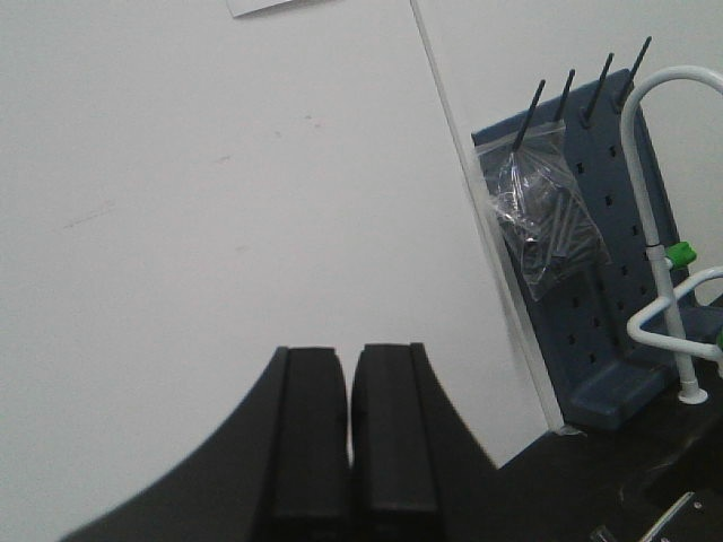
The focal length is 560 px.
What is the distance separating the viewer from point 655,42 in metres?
1.144

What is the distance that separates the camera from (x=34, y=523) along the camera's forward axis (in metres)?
0.647

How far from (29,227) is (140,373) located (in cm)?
21.7

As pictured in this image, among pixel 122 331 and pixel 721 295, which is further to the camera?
pixel 721 295

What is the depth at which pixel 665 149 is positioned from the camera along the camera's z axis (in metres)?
1.136

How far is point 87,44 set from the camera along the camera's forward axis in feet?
2.249

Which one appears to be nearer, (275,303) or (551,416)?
(275,303)

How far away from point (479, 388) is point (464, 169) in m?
0.376

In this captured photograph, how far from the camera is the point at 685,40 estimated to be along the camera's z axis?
3.885ft

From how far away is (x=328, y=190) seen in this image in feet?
2.733

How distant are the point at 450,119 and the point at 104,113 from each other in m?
0.529

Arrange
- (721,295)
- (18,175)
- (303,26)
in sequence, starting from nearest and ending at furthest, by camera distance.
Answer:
(18,175) < (303,26) < (721,295)

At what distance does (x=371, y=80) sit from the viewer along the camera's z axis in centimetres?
86.7

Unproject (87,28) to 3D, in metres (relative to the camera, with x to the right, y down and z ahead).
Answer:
(-0.317, -0.263, 0.686)

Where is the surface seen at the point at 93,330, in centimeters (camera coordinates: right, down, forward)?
(-30.8, 10.3, 67.9)

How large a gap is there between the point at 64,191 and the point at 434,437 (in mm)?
689

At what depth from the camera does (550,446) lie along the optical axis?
98.3cm

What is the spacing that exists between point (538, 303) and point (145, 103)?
0.707 metres

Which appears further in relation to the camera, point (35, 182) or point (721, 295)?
point (721, 295)

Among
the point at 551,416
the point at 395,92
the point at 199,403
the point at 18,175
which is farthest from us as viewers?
the point at 551,416

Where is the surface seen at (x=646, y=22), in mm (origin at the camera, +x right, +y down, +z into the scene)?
(601, -448, 1130)

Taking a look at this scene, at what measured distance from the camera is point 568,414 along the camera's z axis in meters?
1.012

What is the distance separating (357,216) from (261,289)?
7.38 inches
